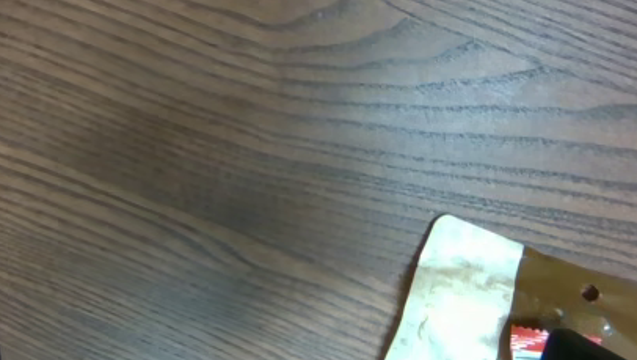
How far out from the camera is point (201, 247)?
0.826ft

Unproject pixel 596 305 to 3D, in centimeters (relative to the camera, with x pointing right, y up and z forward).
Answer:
(12.7, -5.8, 25.0)

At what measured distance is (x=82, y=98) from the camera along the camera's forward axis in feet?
0.786

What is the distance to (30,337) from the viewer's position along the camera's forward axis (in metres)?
0.258

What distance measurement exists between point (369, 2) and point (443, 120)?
6.4 centimetres

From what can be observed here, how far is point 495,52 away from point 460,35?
1.8 centimetres

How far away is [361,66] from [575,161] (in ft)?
0.353

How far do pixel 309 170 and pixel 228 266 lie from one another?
63 mm

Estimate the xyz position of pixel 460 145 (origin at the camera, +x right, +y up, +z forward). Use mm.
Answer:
(65, 16, 247)

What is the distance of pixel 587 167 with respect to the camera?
249 millimetres

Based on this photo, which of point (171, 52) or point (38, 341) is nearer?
point (171, 52)

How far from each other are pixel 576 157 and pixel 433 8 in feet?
0.313

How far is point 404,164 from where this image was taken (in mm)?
247

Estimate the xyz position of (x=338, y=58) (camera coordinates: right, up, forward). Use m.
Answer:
(0.008, 0.056, 0.239)

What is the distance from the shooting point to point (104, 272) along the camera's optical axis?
25.3cm

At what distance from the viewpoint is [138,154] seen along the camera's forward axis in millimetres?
244

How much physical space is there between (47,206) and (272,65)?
0.443ft

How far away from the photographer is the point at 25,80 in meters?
0.238

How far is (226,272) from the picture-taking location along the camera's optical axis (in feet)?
0.833
